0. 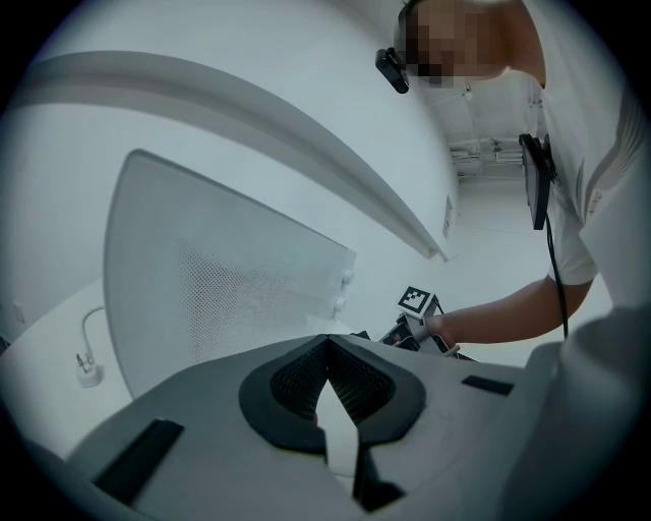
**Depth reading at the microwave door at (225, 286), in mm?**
That's 117 millimetres.

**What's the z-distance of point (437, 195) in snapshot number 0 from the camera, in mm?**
It's about 1401 millimetres away.

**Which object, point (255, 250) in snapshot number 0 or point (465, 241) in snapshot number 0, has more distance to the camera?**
Point (465, 241) in snapshot number 0 sits farther back.

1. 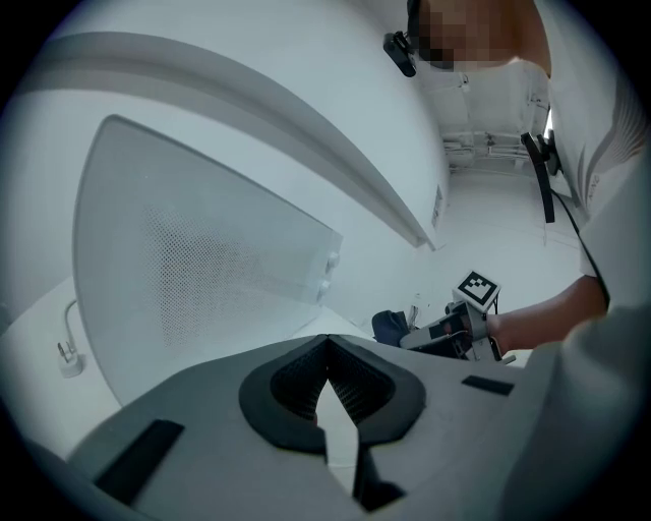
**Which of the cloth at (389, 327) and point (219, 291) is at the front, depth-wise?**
Point (219, 291) is nearer.

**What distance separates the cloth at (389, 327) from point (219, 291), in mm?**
About 257 millimetres.

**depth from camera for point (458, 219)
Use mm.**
2098 millimetres.

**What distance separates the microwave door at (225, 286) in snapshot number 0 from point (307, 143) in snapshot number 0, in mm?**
Approximately 785 millimetres.

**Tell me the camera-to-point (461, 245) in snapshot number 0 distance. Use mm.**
Roughly 2065 millimetres.

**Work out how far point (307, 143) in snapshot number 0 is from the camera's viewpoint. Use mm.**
639 millimetres, roughly.

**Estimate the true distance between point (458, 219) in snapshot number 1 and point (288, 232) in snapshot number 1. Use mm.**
I'd say 3047 millimetres.

